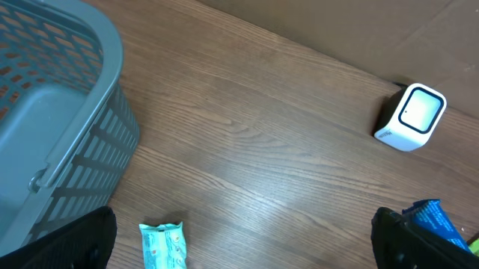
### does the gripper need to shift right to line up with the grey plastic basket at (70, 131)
No

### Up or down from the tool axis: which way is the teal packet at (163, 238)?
Down

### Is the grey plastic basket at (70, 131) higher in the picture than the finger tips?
Yes

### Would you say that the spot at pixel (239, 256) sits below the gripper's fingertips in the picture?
Yes

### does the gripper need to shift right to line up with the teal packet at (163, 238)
No

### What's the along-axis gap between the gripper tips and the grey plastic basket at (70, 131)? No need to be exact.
12cm

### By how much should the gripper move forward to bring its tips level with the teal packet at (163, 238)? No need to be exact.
22cm

